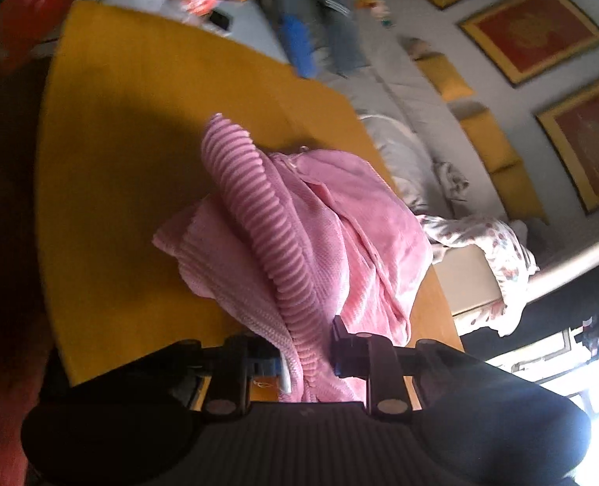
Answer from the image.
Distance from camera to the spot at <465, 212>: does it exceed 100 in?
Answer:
no
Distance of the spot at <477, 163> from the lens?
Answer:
~54.6 in
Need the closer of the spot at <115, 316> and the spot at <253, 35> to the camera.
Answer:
the spot at <115, 316>
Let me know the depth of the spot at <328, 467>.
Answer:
~1.6 in
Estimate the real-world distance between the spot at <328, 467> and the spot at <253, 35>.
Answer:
~35.9 in
